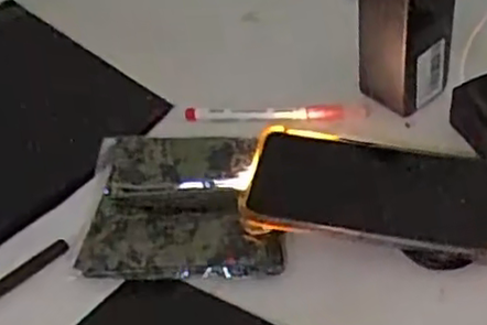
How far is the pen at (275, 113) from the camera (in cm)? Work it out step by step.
Edge pixels: (184, 115), (367, 112)
Real span across the line of sight ≈ 14.0 cm
Span in pixels = √((367 − 184)² + (115 − 112)²) = 183 px
Focal length ≈ 750 px
Distance from the camera = focal length × real span ÷ span in pixels = 750 × 14.0 ÷ 183 = 57.4 cm
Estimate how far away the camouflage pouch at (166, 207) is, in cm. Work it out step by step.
Edge pixels: (75, 258), (284, 258)
Real span across the line of sight ≈ 14.3 cm
Span in pixels = 284 − 75 = 209 px
Distance from the camera = focal length × real span ÷ span in pixels = 750 × 14.3 ÷ 209 = 51.3 cm
